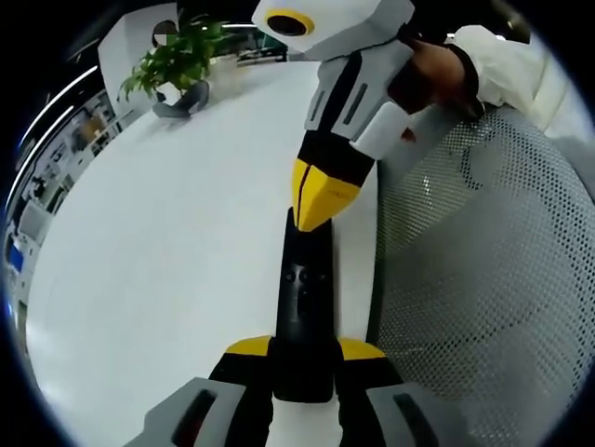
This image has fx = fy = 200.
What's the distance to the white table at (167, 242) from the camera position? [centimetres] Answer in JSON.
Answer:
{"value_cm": 17.0}
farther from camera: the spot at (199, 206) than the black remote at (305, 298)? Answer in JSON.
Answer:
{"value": true}
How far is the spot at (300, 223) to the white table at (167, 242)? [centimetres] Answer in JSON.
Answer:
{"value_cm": 14.7}
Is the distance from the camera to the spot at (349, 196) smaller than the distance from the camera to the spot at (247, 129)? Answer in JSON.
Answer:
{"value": true}
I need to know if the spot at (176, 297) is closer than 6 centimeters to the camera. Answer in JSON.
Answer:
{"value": false}
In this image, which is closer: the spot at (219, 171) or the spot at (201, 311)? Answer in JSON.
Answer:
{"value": "spot at (201, 311)"}
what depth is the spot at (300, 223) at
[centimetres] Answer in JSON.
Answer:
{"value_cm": 13.9}
